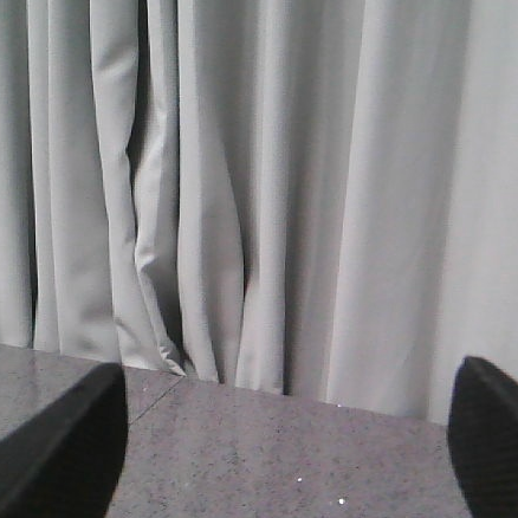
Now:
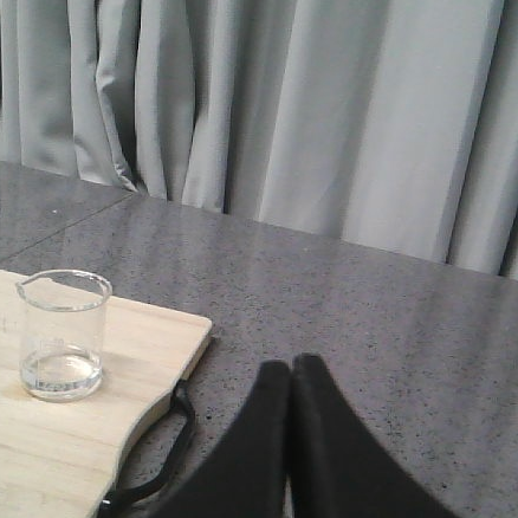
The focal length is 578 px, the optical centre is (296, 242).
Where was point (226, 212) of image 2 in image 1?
[287, 392]
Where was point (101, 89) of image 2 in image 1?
[140, 268]
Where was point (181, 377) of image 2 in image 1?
out of view
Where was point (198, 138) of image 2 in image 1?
[249, 311]
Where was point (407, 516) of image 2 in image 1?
on the gripper
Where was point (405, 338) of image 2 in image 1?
out of view
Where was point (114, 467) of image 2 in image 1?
out of view
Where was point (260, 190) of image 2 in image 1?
[325, 363]
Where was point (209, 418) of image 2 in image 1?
out of view
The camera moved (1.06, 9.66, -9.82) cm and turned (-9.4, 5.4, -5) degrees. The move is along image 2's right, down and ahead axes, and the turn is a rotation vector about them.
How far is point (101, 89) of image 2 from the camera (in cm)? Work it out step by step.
In image 1: (140, 268)
Lens distortion: small
Corrected for the turn = (140, 268) rotated by (9.4, -5.4, 5) degrees = (81, 155)
Parallax in y = 155 − 89 = 66 px
Pixels from centre = 155 − 242 = -87 px
Depth = (focal length × move down − pixels from centre × move ahead) ÷ parallax = (578 × 9.66 − (-87) × (-9.82)) ÷ 66 = (5583.48 − 854.34) ÷ 66 = 4729.14 ÷ 66 = 71.7 cm
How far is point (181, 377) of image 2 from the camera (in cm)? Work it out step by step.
In image 1: out of view, so can't triangulate
Depth by eye ≈ 37.6 cm
